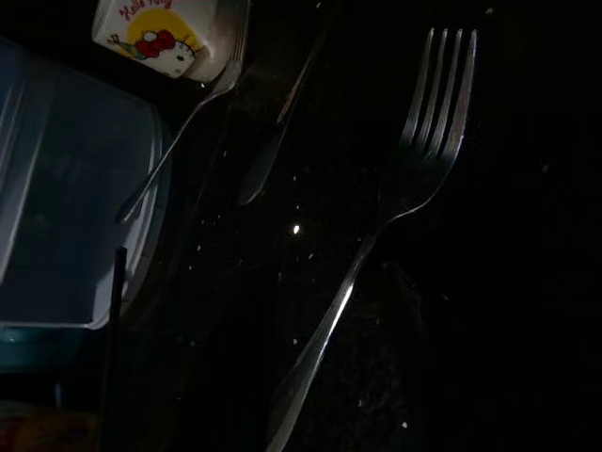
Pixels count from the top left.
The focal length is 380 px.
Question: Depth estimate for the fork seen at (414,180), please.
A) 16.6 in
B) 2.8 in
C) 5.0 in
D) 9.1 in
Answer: C

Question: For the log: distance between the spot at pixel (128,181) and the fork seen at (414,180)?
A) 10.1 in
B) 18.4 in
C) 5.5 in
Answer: A

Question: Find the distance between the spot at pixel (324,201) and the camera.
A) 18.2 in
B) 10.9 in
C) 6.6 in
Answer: C

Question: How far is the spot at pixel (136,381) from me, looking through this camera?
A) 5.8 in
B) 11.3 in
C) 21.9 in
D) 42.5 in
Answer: B

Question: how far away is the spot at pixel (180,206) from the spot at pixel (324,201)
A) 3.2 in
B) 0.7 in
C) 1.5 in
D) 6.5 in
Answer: D

